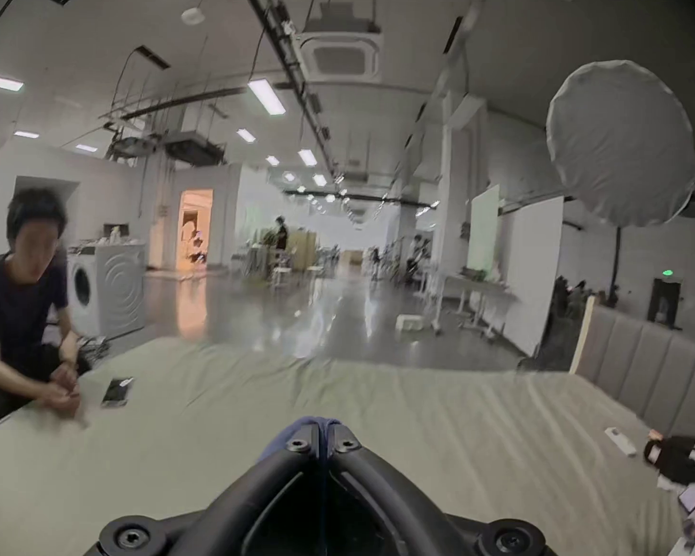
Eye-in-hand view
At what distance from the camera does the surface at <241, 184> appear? Close to 6.32 metres.
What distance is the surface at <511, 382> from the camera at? I'd say 0.87 metres.
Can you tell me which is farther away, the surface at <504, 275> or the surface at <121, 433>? The surface at <504, 275>, by depth.
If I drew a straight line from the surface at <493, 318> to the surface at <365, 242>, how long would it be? Roughly 4.15 metres.
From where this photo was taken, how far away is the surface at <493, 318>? Somewhere near 3.61 metres.
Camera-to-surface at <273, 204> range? The depth is 7.09 metres.
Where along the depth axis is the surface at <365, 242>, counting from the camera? Looks like 7.10 metres.
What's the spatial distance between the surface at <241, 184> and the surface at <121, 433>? About 6.88 metres apart.
